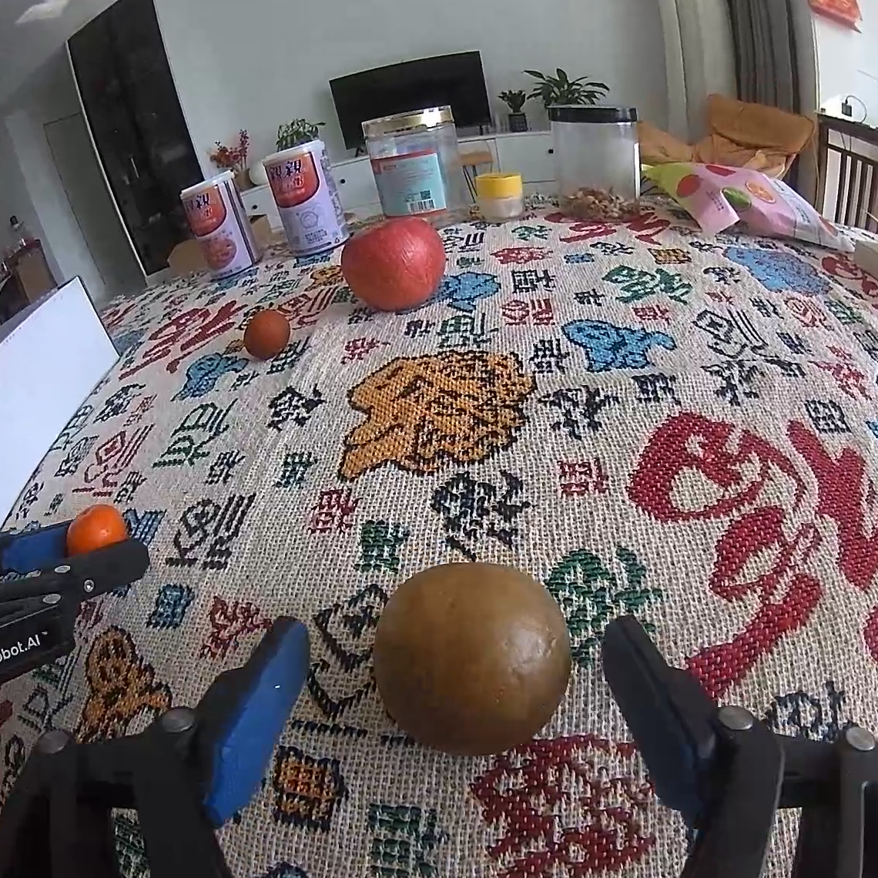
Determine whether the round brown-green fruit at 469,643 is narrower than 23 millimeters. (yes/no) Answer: no
